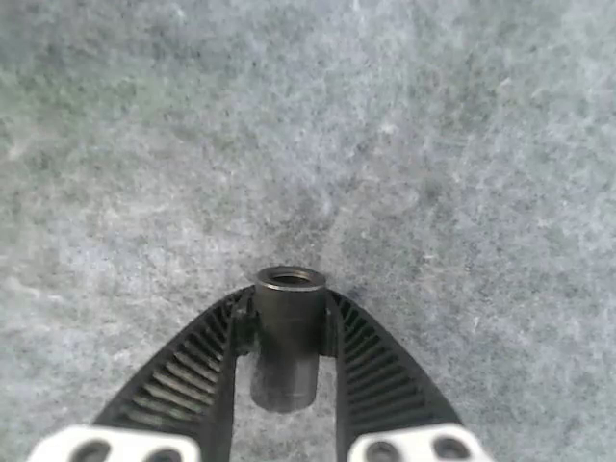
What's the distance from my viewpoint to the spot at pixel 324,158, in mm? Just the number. 126
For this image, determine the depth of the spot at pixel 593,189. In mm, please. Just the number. 129
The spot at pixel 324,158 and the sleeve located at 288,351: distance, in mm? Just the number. 55
